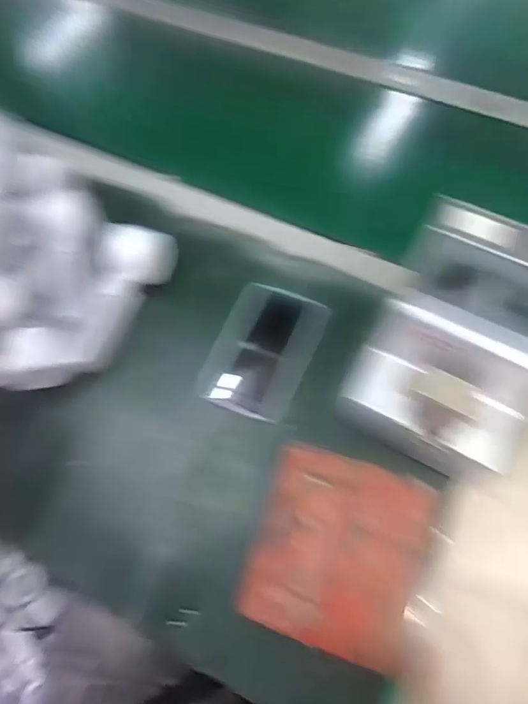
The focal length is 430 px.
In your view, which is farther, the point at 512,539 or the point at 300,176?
the point at 300,176

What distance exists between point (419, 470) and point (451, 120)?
1.499ft

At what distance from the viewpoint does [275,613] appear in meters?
0.32

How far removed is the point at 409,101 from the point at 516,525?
0.52 meters

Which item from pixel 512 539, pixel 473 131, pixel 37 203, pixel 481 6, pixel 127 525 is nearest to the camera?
pixel 512 539

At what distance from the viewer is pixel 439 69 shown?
1.22 m

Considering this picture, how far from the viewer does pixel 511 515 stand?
0.39 meters

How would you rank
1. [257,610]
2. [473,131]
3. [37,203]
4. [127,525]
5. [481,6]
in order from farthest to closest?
[481,6] > [473,131] > [127,525] > [37,203] > [257,610]

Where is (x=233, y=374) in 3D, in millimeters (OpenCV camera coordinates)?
(-32, 23, 444)

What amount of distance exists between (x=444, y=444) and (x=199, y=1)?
106.1cm

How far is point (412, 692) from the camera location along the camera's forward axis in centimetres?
33.9

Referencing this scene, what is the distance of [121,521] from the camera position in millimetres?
488

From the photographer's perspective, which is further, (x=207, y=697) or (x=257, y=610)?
(x=207, y=697)

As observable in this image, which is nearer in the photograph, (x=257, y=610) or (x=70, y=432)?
(x=257, y=610)

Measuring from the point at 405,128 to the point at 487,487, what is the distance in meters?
0.47

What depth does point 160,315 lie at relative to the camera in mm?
531

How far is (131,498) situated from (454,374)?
37.6 centimetres

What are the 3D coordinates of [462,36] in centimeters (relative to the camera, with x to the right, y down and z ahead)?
(52.9, -84.2, 115.5)

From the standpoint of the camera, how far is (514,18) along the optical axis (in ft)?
3.56

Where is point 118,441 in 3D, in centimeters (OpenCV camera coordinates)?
(-16.7, 10.3, 49.6)

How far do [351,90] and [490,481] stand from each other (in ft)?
1.69

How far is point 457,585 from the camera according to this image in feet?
1.21

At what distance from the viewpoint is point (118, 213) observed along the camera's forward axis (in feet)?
1.61
